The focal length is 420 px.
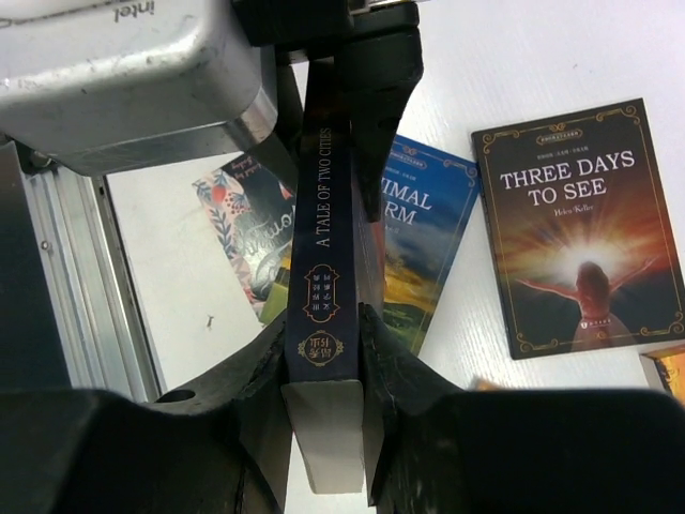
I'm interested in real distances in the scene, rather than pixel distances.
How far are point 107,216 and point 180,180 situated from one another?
0.098 m

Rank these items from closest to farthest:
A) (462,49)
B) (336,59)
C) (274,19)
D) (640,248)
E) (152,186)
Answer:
(274,19), (336,59), (640,248), (462,49), (152,186)

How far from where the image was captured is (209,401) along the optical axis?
6.9 centimetres

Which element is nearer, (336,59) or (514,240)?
(336,59)

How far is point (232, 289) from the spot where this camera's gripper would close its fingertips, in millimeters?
312

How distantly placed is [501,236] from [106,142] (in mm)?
355

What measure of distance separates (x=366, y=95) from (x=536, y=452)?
0.358 ft

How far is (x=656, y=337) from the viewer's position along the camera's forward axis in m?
0.351

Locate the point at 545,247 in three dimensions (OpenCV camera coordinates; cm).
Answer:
(17.6, -1.1, 37.0)

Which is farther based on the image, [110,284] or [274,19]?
[110,284]

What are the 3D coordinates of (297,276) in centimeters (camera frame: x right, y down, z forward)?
(-1.4, 0.5, 12.2)

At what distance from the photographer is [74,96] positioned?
5.8 cm

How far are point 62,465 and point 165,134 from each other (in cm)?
5.1

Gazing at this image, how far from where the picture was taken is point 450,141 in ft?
1.311

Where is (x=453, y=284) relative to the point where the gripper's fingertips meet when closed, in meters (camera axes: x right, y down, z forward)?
(0.107, 0.003, 0.246)

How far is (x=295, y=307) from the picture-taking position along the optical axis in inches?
4.59

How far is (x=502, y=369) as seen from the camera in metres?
0.383

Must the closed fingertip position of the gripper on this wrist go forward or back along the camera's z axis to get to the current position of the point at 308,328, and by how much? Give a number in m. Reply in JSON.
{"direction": "back", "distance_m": 0.037}

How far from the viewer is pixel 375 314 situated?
129 millimetres

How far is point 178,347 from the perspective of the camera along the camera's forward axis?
451mm

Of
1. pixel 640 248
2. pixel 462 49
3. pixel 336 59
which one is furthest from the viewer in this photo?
pixel 462 49

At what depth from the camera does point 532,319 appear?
37.2 cm

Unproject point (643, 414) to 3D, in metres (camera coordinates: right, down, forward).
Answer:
(0.023, 0.012, 0.032)

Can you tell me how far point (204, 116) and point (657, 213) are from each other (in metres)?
0.408

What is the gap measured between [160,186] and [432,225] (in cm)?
29.7

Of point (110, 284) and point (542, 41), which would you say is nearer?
point (542, 41)

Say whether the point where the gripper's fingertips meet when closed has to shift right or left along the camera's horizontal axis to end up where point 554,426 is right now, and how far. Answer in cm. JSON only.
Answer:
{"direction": "right", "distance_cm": 2.1}
